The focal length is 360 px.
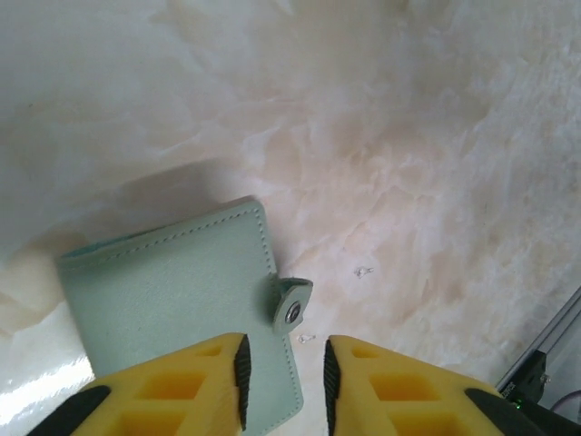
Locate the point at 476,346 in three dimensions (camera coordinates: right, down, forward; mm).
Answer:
(179, 117, 330)

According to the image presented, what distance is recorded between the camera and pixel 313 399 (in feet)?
0.680

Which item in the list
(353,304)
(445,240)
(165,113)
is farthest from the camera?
(445,240)

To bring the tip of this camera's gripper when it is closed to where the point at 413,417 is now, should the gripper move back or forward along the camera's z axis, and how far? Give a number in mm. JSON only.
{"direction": "back", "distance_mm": 37}

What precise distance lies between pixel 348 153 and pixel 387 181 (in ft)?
0.123

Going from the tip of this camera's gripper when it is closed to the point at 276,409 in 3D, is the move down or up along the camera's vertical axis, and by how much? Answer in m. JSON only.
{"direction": "down", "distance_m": 0.053}

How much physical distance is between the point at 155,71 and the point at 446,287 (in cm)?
25.2

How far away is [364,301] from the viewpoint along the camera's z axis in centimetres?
22.0

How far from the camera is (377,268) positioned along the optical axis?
0.730 ft

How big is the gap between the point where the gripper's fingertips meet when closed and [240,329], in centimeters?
5.3

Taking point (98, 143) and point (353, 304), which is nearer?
point (98, 143)

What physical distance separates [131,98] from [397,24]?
0.154 m

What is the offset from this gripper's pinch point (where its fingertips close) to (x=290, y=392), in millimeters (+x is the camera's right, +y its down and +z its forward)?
(2, 47, 74)

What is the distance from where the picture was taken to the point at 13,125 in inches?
4.21

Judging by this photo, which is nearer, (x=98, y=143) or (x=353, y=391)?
(x=353, y=391)

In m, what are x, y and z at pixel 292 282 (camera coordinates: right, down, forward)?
(0.003, 0.026, 0.152)

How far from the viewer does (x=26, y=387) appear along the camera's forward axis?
0.120 metres

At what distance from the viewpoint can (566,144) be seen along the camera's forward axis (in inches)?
15.20

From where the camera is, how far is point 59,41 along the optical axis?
0.110 metres

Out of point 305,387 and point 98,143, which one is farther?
point 305,387

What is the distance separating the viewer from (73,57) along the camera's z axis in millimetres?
113

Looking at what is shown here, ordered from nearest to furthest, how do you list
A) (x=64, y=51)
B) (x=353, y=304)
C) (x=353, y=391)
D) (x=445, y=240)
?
(x=353, y=391) < (x=64, y=51) < (x=353, y=304) < (x=445, y=240)

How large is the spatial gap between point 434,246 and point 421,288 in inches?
1.24

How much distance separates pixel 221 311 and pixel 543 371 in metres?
0.478

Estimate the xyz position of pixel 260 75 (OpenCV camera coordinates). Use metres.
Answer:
(-0.010, -0.063, 0.153)

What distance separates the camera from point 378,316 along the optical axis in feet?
0.759

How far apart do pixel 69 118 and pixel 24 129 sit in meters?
0.013
